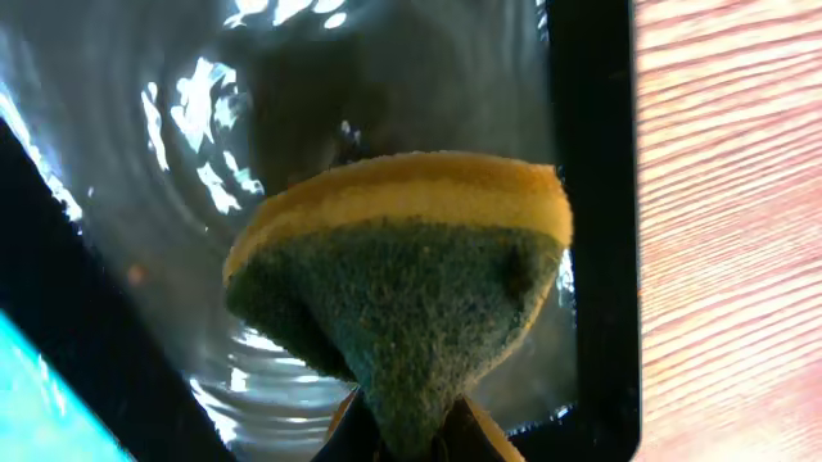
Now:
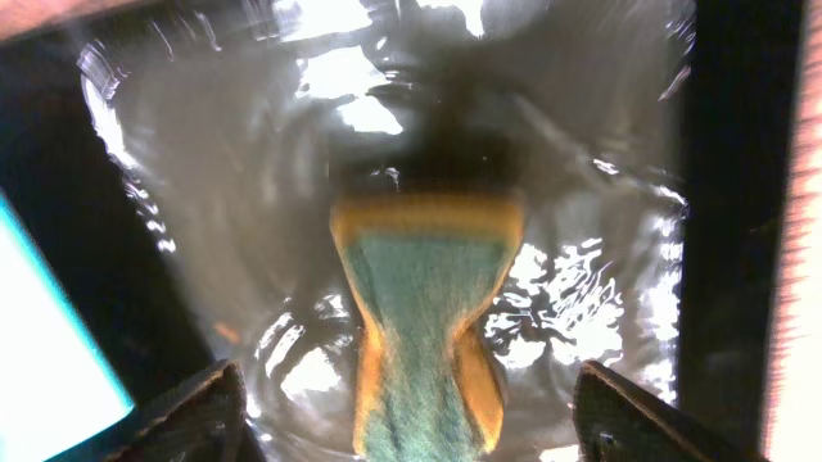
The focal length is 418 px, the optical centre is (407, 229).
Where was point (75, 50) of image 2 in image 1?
out of view
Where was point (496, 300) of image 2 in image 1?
hidden
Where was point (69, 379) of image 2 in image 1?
out of view
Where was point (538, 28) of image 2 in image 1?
out of view
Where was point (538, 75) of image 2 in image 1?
out of view
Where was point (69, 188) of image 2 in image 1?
out of view
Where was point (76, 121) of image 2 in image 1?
out of view
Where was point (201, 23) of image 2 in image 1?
out of view
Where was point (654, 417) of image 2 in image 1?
on the gripper
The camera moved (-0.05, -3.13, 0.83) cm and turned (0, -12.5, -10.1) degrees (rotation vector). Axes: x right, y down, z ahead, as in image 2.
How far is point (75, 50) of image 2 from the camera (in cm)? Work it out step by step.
In image 1: out of view, so can't triangulate
Estimated depth ≈ 12.4 cm
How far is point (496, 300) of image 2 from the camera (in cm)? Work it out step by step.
In image 1: hidden, so can't triangulate
Estimated depth ≈ 15.3 cm
